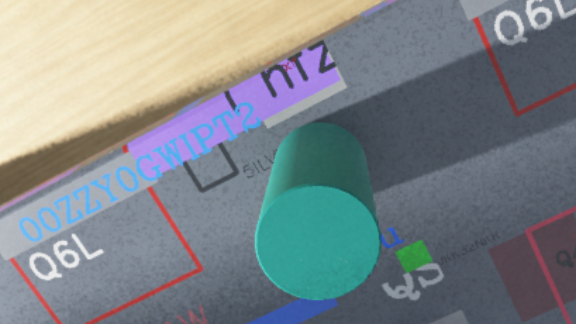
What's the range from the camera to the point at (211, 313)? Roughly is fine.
29 cm

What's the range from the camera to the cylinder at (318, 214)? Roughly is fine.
19 cm

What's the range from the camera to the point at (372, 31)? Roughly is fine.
25 cm

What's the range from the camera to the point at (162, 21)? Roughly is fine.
111 cm

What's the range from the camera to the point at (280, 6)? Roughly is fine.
110 cm

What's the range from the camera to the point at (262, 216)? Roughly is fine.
19 cm

